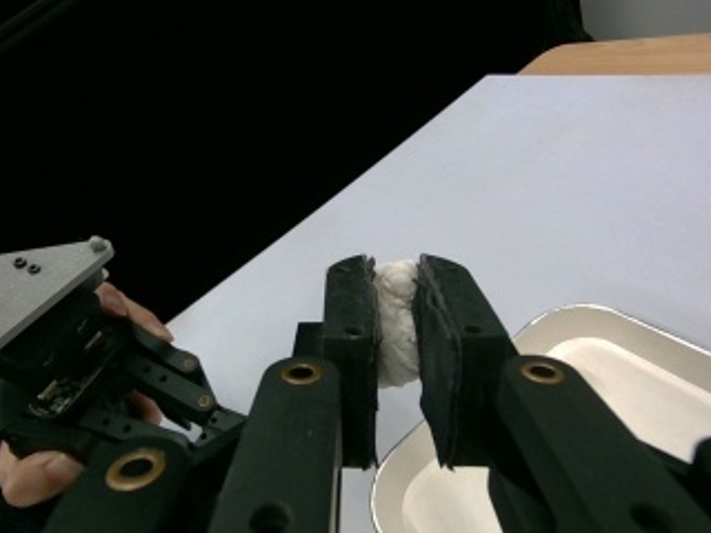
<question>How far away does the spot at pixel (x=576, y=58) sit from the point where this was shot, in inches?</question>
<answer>20.7</answer>
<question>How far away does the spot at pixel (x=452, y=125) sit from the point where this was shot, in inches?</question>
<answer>20.8</answer>
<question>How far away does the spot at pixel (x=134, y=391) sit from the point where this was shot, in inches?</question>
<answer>9.4</answer>
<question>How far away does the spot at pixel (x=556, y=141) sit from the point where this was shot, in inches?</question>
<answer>15.7</answer>
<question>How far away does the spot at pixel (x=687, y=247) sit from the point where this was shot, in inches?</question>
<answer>10.1</answer>
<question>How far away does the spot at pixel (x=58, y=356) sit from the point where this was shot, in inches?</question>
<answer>8.1</answer>
